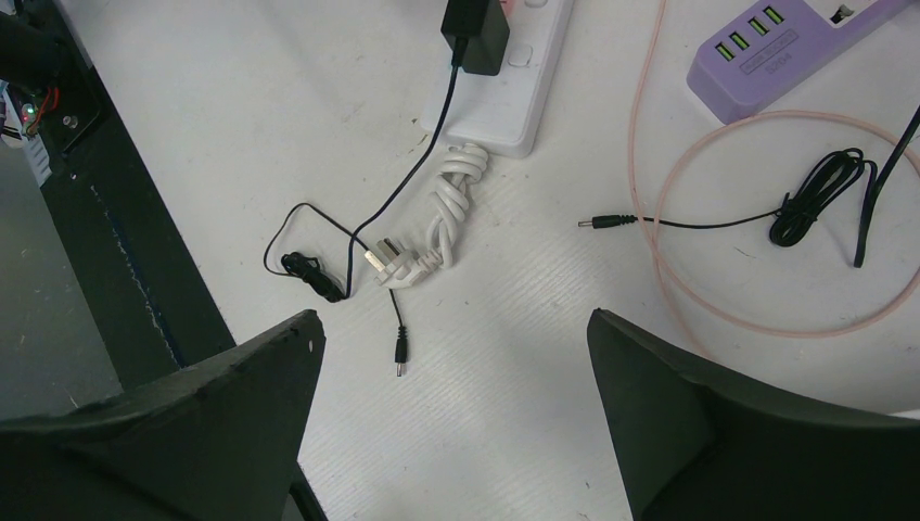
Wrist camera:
From this camera angle, which side of the white power strip seen at (499, 102) should you search to find the extension strip seen at (790, 35): right or left?
1. left
2. right
Answer: 2
Which edge of the image, left or right, is the gripper closer to than the extension strip seen at (790, 35) is?
1. left
2. right
Answer: 1
